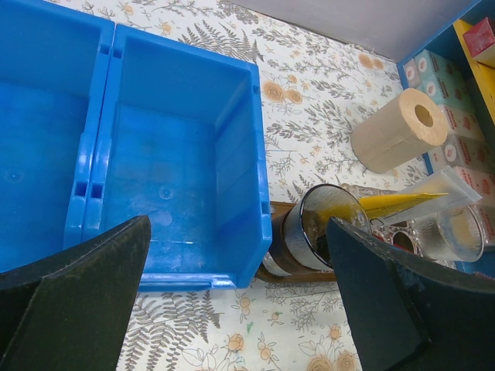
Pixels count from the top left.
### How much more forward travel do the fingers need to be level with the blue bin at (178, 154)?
Looks like 19.6 cm.

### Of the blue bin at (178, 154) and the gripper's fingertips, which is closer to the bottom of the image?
The gripper's fingertips are nearer the bottom of the image than the blue bin at (178, 154).

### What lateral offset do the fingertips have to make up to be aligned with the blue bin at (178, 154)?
I'd say 8.0 cm left.

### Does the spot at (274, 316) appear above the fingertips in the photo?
No.

